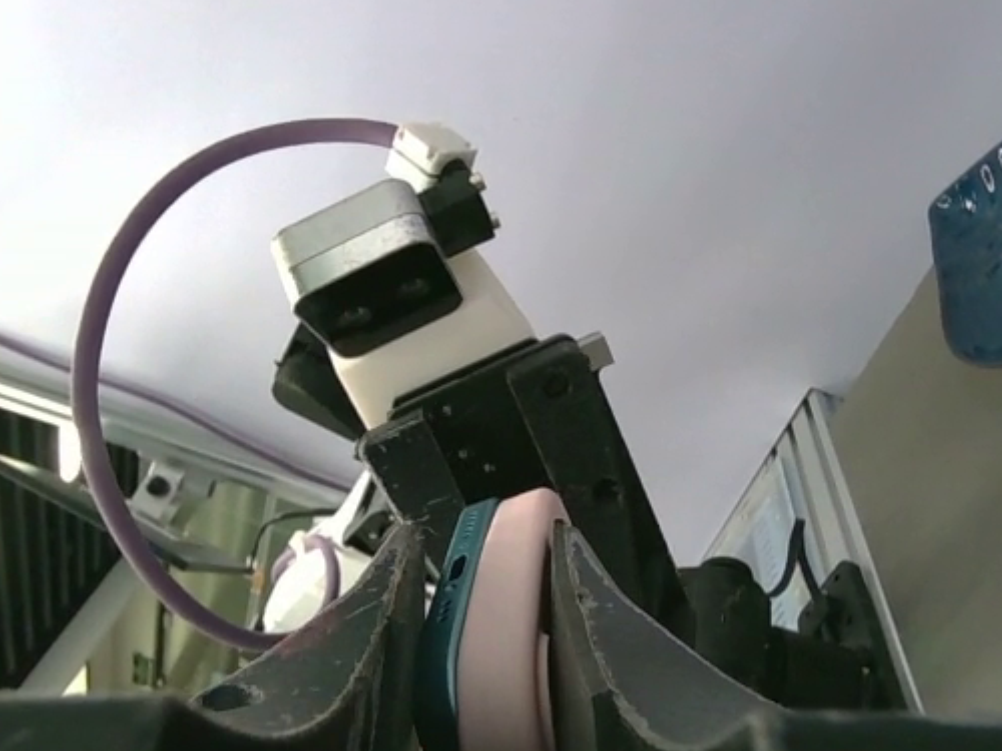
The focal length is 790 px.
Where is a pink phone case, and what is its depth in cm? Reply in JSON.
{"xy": [504, 687], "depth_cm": 10.4}
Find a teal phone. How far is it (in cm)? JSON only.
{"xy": [445, 619], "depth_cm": 11.6}
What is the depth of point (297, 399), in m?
0.32
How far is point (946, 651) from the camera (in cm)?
42.8
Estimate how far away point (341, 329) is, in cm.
22.6
